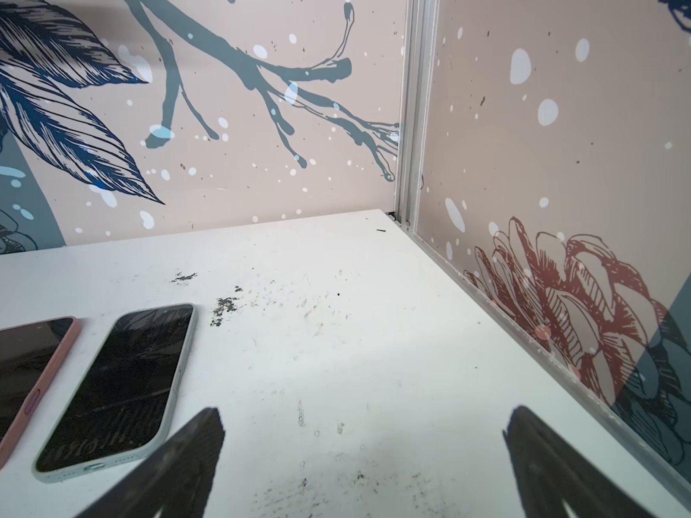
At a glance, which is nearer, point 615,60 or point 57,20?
point 615,60

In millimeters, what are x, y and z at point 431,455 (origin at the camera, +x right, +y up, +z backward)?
(61, -129, -202)

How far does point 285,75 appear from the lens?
456 millimetres

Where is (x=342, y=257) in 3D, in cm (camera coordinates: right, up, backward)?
(-0.3, 0.2, -42.7)

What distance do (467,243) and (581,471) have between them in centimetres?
40.1

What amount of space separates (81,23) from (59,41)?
35 millimetres

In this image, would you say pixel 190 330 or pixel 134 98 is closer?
pixel 190 330

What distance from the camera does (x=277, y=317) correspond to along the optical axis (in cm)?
32.5

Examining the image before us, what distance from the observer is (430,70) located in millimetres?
456

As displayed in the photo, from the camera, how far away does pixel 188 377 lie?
26.5 centimetres

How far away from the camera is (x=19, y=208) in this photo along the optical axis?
1.456 ft

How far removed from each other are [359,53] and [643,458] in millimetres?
574

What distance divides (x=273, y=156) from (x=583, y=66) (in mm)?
424

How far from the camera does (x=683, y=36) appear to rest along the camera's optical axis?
17.3 centimetres

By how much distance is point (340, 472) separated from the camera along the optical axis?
0.197m

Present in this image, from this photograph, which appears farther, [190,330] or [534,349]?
[534,349]

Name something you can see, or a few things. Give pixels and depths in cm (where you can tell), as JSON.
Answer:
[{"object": "grey-cased phone", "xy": [117, 389], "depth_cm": 24.6}, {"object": "pink-cased phone", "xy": [0, 385]}]

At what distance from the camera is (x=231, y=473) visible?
201mm
